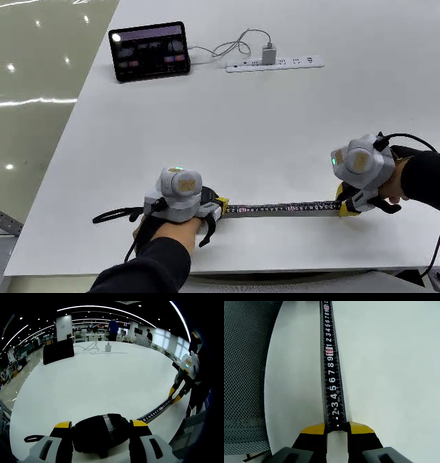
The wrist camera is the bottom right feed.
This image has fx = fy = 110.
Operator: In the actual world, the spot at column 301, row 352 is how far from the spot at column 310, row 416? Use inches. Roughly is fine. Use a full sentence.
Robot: Between the spot at column 301, row 352 and the spot at column 310, row 416, the distance is 4 in.
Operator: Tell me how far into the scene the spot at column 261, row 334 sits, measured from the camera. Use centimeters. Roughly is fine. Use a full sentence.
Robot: Looking through the camera, the spot at column 261, row 334 is about 18 cm away.
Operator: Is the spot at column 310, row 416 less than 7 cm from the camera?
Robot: No
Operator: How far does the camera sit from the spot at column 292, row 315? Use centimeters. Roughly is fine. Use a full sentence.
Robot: The camera sees the spot at column 292, row 315 at a depth of 18 cm.
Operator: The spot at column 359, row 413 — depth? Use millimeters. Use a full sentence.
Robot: From where the picture was taken, the spot at column 359, row 413 is about 130 mm away.
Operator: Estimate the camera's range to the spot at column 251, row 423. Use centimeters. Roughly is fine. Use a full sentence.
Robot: From where the picture was taken, the spot at column 251, row 423 is about 13 cm away.
